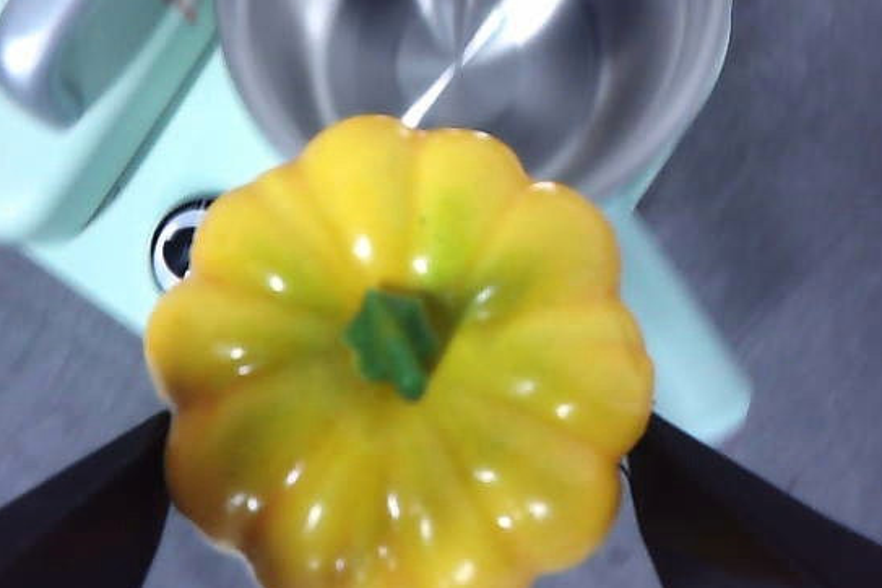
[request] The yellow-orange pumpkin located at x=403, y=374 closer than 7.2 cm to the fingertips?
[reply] Yes.
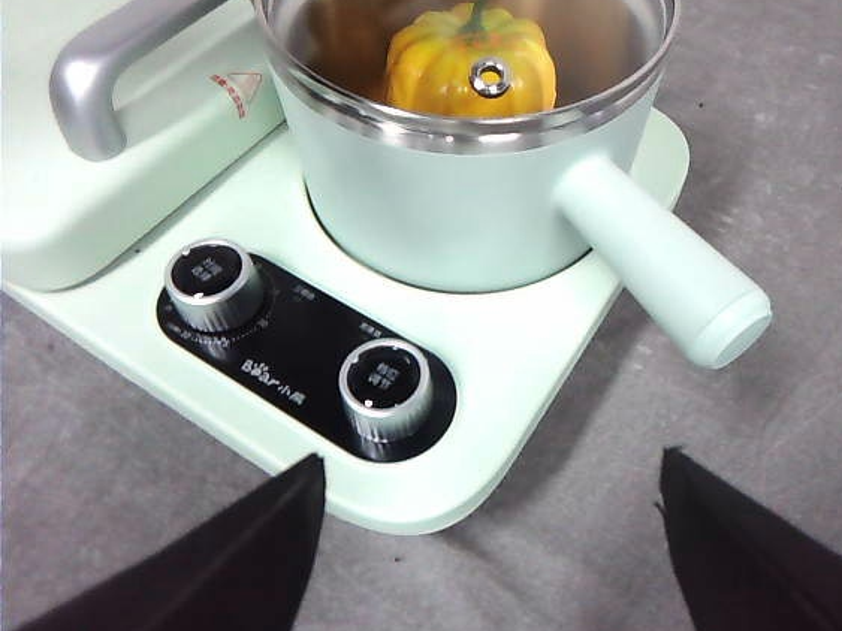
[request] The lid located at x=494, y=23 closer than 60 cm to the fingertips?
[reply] Yes.
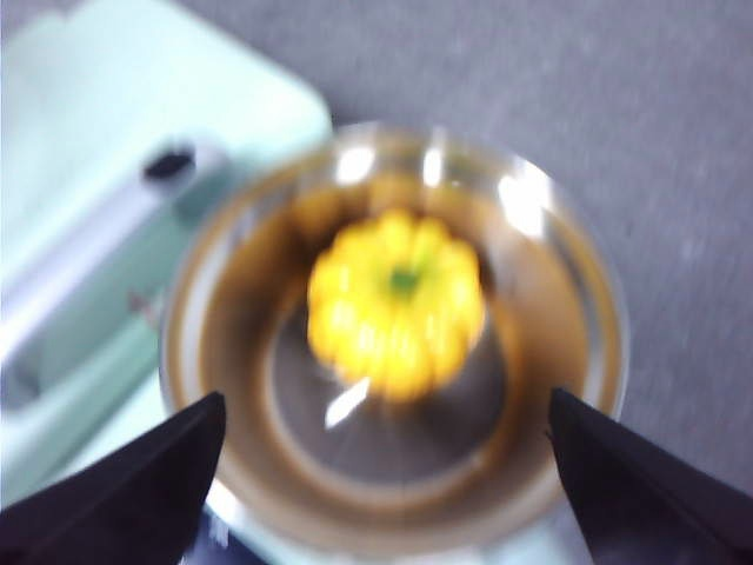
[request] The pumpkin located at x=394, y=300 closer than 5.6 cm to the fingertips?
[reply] No.
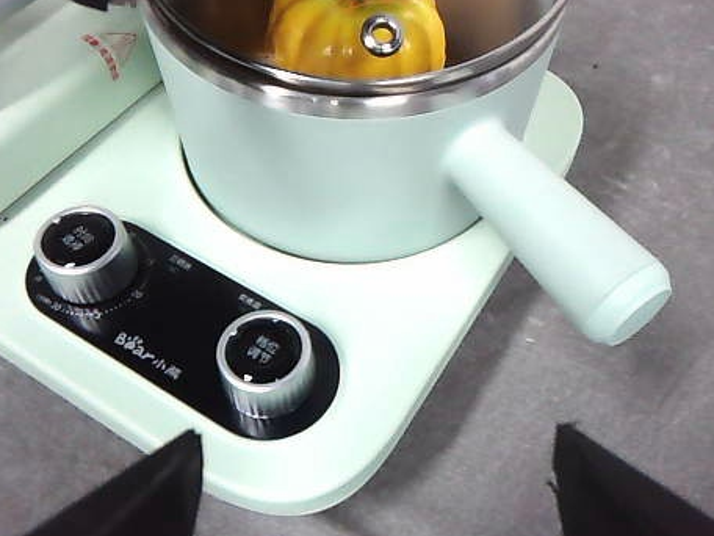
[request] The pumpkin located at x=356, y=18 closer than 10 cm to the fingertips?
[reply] No.
